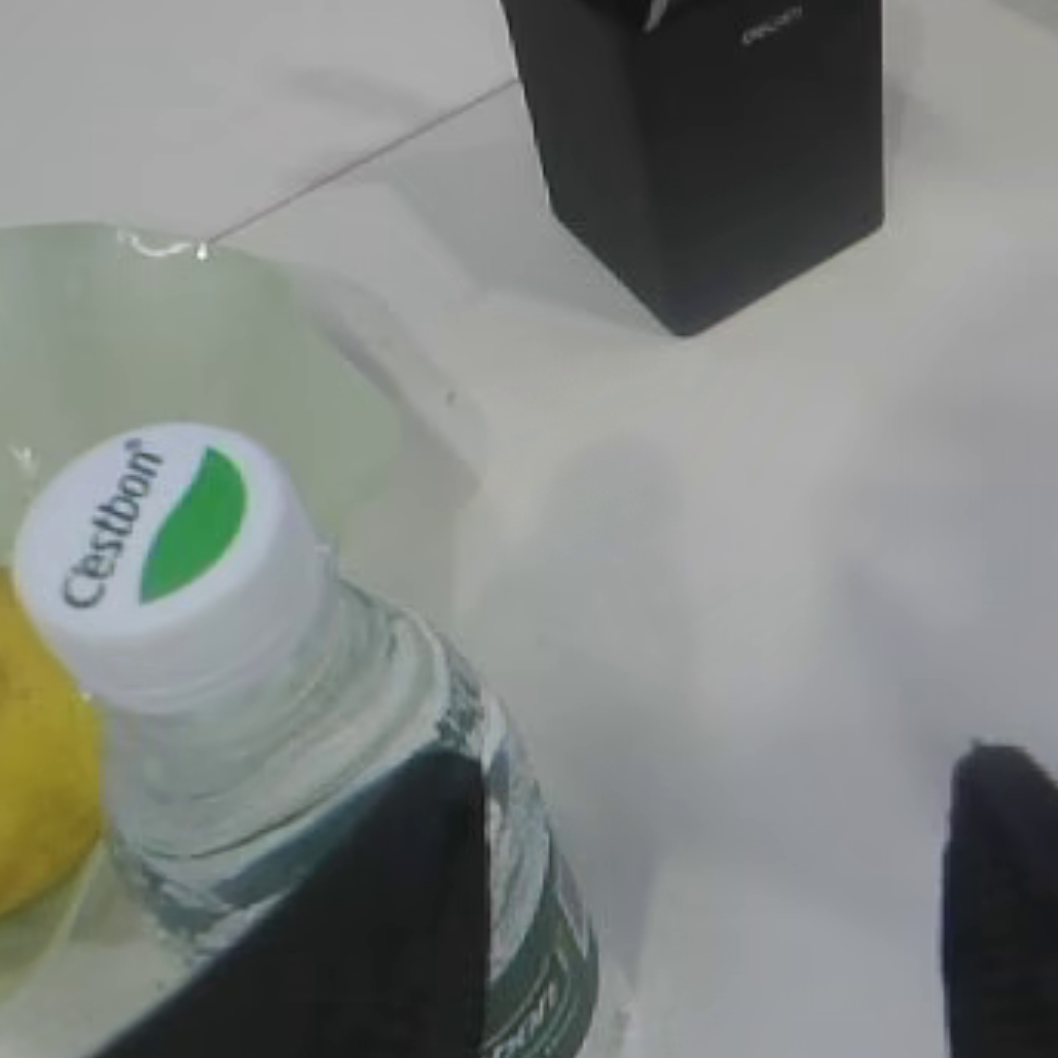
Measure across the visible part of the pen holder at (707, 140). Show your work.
Real size ≈ 10.2 cm
Edges: (527, 110), (881, 25)
Size in the image = √((881 - 527)² + (110 - 25)²) = 364 px
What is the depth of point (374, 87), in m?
0.520
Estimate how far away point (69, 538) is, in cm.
17.5
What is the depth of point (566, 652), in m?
0.369
